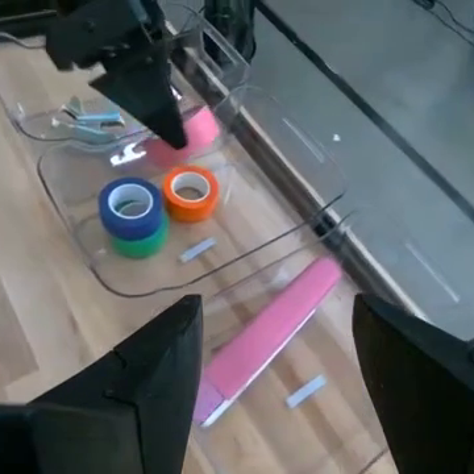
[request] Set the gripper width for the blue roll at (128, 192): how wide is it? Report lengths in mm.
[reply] 59
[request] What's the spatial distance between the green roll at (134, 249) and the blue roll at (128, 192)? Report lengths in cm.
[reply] 6
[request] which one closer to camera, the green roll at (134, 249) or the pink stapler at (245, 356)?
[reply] pink stapler
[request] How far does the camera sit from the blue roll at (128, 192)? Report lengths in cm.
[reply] 43
